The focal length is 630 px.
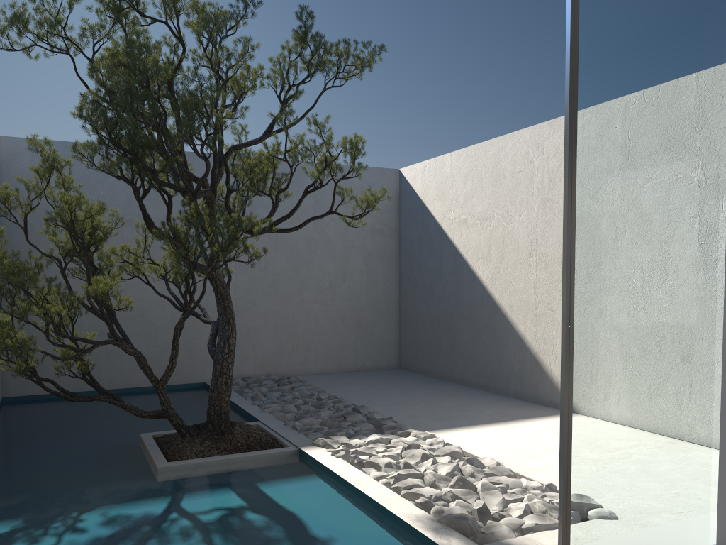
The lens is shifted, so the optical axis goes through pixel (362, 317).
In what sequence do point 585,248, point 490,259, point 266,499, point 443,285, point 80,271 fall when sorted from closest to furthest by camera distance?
point 585,248
point 266,499
point 80,271
point 490,259
point 443,285

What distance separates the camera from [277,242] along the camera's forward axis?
7932mm

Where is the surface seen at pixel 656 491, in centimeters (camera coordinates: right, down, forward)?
(123, 72, 262)

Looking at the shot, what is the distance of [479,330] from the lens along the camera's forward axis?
7.10m

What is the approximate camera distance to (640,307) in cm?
252

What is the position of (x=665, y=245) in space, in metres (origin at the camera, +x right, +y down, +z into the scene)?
(1.24, -0.30, 2.57)

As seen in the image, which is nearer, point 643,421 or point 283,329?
point 643,421

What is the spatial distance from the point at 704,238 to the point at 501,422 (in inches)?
120

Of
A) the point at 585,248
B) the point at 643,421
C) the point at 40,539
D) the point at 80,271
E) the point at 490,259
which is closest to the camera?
the point at 585,248

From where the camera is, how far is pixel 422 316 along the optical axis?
8.21 metres

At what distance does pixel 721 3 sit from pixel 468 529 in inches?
102

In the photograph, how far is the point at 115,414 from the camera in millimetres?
6068

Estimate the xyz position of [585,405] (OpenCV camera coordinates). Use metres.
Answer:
(0.86, 0.34, 2.42)

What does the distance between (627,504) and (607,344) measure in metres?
0.67

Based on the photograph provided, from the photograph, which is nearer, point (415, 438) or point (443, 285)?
point (415, 438)

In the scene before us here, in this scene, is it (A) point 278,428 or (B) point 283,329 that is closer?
(A) point 278,428

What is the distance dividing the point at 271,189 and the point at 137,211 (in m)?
3.73

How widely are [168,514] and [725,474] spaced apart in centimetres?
278

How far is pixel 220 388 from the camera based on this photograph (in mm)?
4653

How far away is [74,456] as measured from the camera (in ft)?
15.1

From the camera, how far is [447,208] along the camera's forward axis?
760 cm

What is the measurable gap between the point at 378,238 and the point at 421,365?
1.83 metres

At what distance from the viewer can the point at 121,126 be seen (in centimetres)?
377
